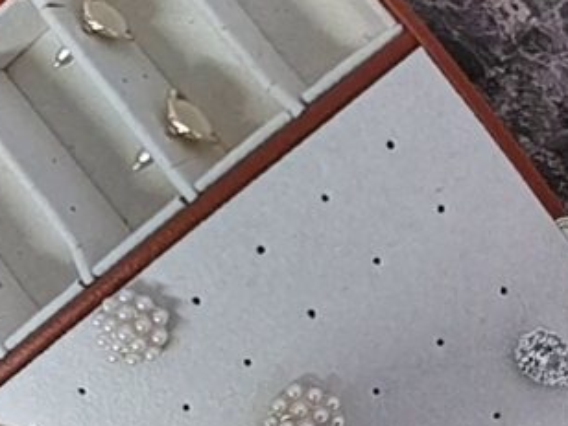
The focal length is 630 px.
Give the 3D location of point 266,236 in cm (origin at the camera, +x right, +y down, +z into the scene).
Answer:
(-0.3, 0.4, 11.0)

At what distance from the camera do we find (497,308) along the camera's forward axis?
108 millimetres

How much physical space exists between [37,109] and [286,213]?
0.062 meters

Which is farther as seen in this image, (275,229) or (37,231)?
(37,231)

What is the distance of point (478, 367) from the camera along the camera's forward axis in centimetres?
10.8

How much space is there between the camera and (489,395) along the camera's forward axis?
10.9cm

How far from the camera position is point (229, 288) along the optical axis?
11.0 centimetres

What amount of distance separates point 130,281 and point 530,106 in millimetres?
91

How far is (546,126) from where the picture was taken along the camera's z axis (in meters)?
0.129

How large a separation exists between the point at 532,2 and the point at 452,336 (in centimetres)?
7.6

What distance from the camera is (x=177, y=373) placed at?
4.37 inches

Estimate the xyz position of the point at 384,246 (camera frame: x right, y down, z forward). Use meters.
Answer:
(0.017, 0.006, 0.109)

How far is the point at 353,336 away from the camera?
4.31 inches

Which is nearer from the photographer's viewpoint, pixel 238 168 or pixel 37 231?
pixel 238 168

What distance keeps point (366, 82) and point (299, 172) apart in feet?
0.064

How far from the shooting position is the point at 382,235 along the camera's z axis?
108 mm

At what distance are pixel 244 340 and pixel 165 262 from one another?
0.77 inches

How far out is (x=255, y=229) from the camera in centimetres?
11.0

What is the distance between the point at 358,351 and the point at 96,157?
6.7 centimetres

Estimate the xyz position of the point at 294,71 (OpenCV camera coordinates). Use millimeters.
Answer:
(2, -29, 126)
